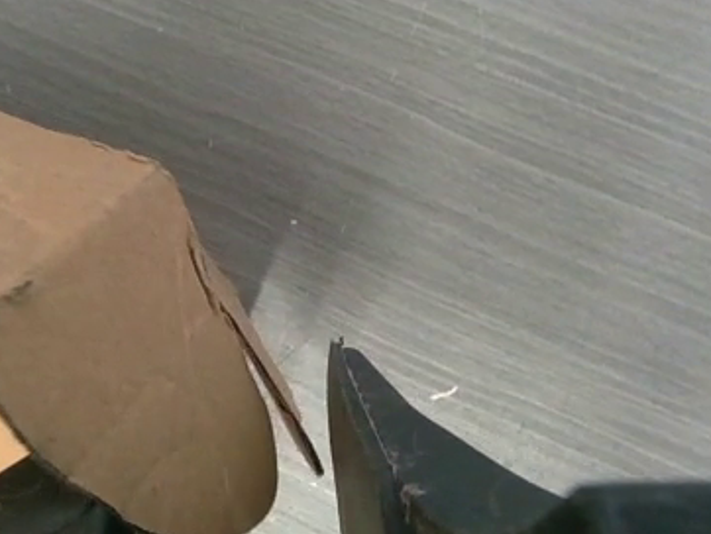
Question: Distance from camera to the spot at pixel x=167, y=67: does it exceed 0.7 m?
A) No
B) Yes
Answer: A

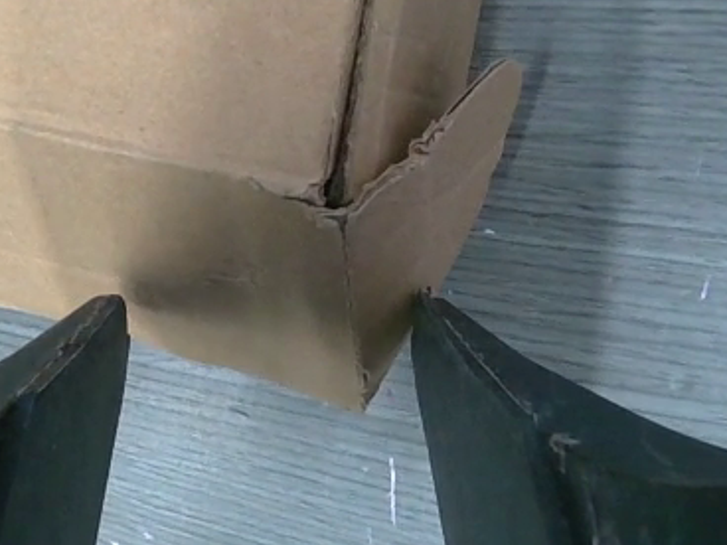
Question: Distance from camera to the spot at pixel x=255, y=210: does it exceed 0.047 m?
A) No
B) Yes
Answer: B

